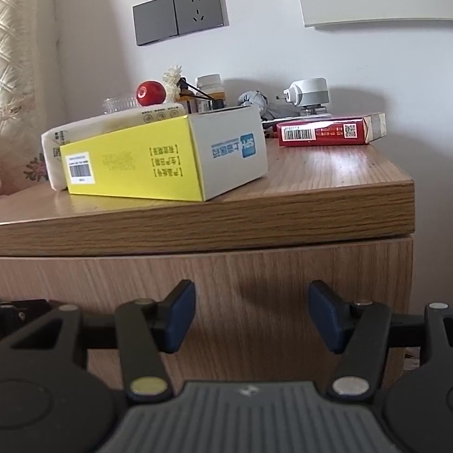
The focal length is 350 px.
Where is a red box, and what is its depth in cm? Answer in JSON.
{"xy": [352, 129], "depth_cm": 25.7}
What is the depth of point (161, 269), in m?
0.181
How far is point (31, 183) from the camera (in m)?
0.559
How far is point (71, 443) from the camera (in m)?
0.037
